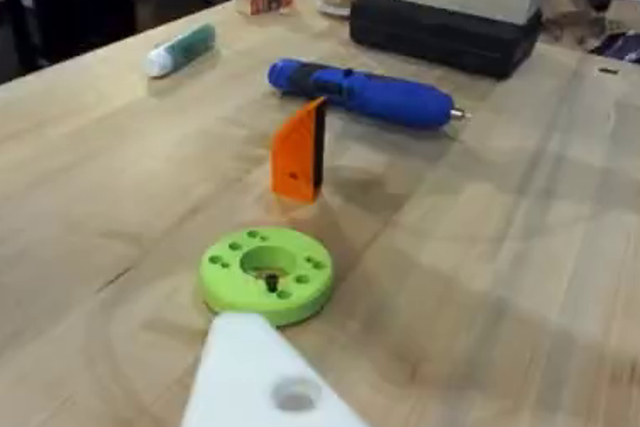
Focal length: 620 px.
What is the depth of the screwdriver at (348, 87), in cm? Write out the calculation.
Physical span ≈ 21.8 cm
Opposite edges: (269, 68), (465, 117)
Apparent span = √((465 − 269)² + (117 − 68)²) = 202 px
Depth = focal length × physical span / apparent span = 620 × 21.8 / 202 = 66.9 cm
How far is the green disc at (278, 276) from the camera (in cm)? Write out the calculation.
Physical span ≈ 8.9 cm
Opposite edges: (202, 258), (331, 289)
Apparent span = √((331 − 202)² + (289 − 258)²) = 133 px
Depth = focal length × physical span / apparent span = 620 × 8.9 / 133 = 41.5 cm
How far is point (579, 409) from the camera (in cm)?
36.5
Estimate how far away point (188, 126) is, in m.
0.61
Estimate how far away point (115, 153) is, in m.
0.55
